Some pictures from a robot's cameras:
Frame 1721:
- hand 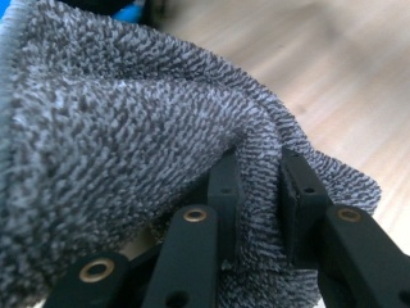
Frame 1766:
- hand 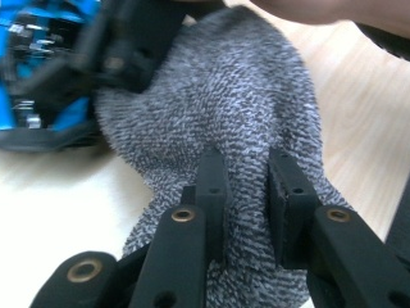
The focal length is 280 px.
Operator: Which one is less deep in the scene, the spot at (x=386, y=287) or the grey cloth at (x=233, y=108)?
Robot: The spot at (x=386, y=287) is closer to the camera.
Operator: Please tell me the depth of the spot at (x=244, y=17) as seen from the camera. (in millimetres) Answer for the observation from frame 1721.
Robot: The spot at (x=244, y=17) sits about 156 millimeters away.
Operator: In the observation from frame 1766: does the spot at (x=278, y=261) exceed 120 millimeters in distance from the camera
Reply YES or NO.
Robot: NO
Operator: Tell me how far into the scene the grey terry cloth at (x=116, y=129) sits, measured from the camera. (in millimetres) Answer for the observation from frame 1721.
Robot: Estimated at 78 millimeters.
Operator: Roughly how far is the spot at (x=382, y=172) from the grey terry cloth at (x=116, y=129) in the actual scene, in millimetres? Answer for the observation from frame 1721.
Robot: 133 millimeters or so.
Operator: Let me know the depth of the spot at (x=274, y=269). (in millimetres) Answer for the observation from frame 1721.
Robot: It's about 81 millimeters away.
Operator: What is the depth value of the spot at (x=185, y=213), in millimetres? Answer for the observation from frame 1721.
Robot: Roughly 71 millimeters from the viewpoint.
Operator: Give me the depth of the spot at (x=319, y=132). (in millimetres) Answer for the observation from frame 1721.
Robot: It's roughly 140 millimeters from the lens.
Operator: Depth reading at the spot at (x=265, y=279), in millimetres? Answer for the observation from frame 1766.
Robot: About 80 millimeters from the camera.
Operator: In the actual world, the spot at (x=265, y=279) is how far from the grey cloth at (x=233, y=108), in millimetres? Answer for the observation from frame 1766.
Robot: Around 55 millimeters.
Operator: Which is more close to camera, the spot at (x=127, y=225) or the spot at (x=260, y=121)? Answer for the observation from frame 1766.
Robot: I'd say the spot at (x=260, y=121).
